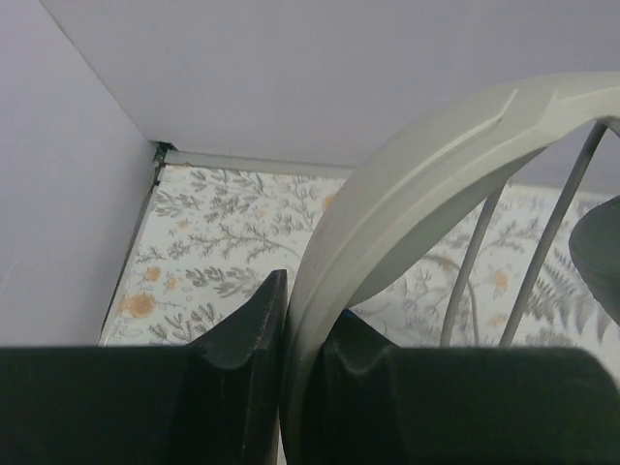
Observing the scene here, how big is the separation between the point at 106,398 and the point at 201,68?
1.358ft

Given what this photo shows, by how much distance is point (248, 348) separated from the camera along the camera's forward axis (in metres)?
0.077

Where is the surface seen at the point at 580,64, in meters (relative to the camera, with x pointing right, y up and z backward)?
(0.236, 0.145, -0.318)

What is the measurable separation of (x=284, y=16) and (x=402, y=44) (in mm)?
105

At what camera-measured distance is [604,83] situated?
8.3 centimetres

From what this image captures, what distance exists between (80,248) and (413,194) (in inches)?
17.08

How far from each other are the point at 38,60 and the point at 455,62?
1.251 feet

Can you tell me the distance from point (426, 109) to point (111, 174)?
1.220 ft

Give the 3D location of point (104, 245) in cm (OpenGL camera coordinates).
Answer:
(-23.9, -1.1, -45.5)

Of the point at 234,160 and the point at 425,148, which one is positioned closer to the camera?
the point at 425,148

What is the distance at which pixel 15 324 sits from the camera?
348 mm

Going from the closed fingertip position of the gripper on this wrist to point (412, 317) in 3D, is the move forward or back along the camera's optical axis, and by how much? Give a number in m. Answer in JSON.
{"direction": "forward", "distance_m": 0.249}

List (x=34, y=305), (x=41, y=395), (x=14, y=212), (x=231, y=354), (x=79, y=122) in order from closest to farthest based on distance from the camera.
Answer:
(x=41, y=395), (x=231, y=354), (x=14, y=212), (x=34, y=305), (x=79, y=122)

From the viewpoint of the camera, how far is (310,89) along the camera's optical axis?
39.4 cm

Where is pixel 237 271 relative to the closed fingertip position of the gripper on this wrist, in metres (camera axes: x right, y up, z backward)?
(-0.073, -0.023, -0.289)

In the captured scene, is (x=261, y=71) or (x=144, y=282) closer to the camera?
(x=261, y=71)

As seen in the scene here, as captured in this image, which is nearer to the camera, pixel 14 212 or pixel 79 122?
pixel 14 212

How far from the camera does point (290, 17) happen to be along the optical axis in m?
0.323

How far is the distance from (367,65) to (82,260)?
36.7 centimetres

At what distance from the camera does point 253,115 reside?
445mm

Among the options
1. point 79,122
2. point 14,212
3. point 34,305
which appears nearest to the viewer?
point 14,212

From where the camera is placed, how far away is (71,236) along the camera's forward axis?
0.404 metres

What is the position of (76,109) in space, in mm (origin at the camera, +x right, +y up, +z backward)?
(-239, 133, -397)

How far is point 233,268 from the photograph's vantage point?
44.0 cm

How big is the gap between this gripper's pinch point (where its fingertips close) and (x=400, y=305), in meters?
0.282

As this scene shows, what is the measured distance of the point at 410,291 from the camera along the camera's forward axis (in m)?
0.409

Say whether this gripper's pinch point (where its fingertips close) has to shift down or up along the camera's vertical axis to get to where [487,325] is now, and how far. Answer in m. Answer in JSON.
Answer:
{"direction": "down", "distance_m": 0.073}
